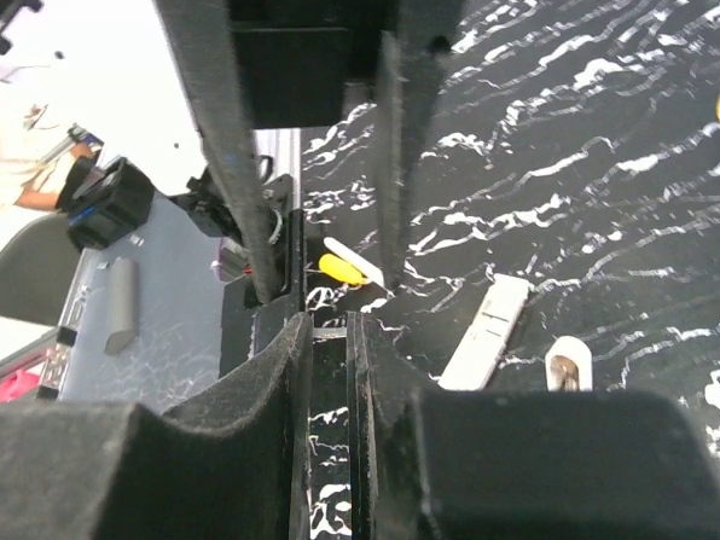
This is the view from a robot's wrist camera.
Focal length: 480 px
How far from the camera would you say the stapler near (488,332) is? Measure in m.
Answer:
Somewhere near 0.371 m.
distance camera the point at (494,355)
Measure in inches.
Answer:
Close to 14.2 in.
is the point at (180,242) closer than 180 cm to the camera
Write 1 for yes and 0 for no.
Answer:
1
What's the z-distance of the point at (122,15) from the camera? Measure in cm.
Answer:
The camera is 40.0 cm from the point at (122,15).
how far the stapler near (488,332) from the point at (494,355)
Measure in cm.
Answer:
1.9 cm or so.
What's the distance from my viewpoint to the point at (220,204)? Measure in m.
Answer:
I'd say 0.511 m.
